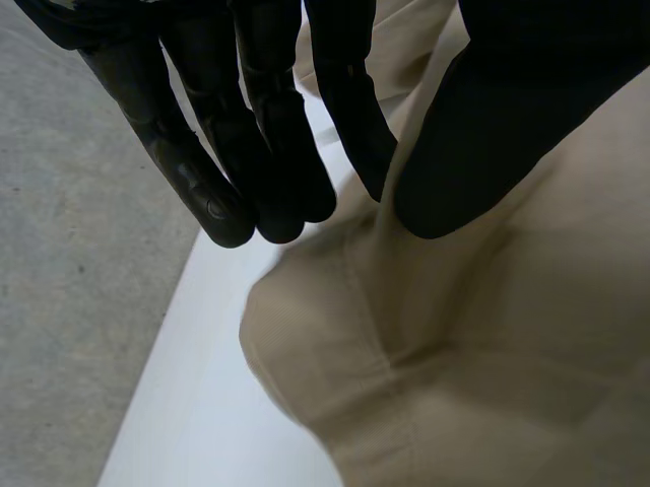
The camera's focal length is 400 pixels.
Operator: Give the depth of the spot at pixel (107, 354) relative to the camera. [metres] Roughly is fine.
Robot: 0.42 m
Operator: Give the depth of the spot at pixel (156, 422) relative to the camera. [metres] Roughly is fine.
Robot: 0.35 m
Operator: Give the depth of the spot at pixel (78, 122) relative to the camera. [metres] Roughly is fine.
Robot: 0.42 m
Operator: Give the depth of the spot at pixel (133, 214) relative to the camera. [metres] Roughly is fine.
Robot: 0.45 m
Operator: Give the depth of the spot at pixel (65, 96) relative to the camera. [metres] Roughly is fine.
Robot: 0.41 m
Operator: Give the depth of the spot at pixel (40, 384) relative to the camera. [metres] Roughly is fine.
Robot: 0.39 m
